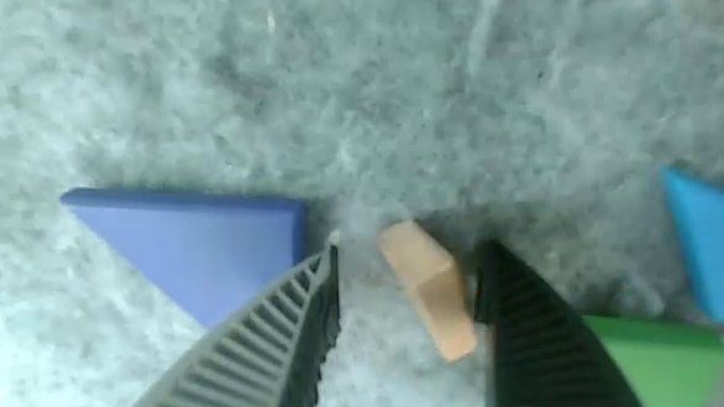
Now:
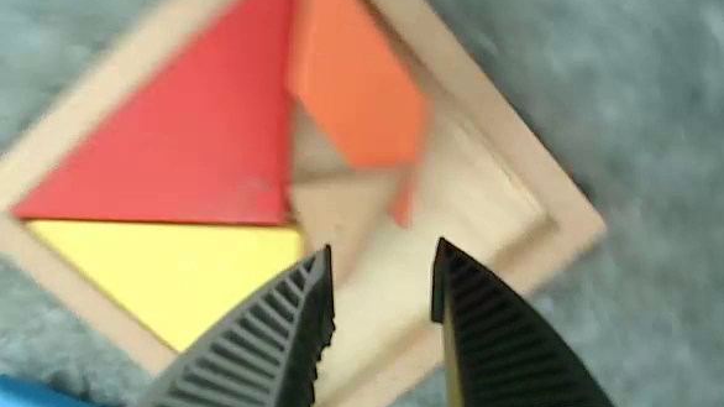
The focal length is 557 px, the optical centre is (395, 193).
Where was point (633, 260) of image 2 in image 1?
out of view
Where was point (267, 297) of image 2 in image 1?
on the gripper
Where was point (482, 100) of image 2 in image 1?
out of view
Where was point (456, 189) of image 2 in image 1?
out of view
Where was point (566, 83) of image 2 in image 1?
out of view
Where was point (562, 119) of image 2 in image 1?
out of view
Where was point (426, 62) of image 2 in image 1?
out of view
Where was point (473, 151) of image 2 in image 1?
out of view
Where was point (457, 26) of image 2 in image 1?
out of view
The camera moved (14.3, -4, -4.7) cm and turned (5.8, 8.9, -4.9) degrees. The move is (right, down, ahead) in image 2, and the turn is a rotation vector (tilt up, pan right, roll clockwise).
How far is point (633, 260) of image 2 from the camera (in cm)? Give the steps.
Match in image 1: out of view, so can't triangulate
Depth by eye ≈ 16.8 cm
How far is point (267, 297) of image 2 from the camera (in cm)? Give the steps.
Match in image 1: it moves with the camera, so can't triangulate
Depth by eye ≈ 10.7 cm
